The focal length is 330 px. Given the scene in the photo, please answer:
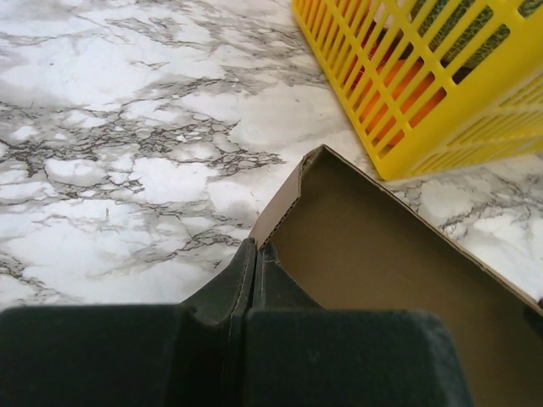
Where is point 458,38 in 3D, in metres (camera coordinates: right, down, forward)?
(0.116, -0.106, 0.207)

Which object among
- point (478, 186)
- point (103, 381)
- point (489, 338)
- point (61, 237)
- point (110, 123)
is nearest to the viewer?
point (103, 381)

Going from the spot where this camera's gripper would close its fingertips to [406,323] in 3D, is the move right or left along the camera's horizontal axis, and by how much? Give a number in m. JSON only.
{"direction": "right", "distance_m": 0.020}

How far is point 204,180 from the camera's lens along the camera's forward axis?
0.267m

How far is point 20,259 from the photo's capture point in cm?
20.4

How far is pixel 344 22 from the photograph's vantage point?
305mm

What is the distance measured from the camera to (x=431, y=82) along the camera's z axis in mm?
241

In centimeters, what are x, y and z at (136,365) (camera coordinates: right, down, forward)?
(-1.3, 1.5, 3.0)

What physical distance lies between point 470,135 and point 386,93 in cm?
7.3

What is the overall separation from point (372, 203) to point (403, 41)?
0.138m

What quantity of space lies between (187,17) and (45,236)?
26.8cm

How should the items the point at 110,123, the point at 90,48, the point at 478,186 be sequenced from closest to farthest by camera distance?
the point at 110,123
the point at 90,48
the point at 478,186

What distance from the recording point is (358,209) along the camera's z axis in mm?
191

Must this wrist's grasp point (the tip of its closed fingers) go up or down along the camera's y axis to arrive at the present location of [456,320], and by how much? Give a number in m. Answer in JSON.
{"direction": "down", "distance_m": 0.042}

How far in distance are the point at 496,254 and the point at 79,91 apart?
0.408 meters

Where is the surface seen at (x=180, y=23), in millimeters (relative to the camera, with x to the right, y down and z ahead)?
(-98, -192, 344)

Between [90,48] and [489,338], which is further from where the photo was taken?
[90,48]

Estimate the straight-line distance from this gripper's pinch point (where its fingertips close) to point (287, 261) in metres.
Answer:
0.049

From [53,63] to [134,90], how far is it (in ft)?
0.221

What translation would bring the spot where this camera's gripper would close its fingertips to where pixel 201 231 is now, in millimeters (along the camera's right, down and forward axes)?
(-47, -1, 97)

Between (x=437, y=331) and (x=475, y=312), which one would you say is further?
(x=475, y=312)

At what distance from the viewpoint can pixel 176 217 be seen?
0.245m

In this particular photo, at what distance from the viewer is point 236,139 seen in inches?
11.60

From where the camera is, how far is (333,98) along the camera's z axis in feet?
1.175

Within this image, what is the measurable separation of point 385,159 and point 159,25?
0.261 meters

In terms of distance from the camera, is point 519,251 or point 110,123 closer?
point 110,123

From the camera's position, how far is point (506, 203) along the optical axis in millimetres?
362
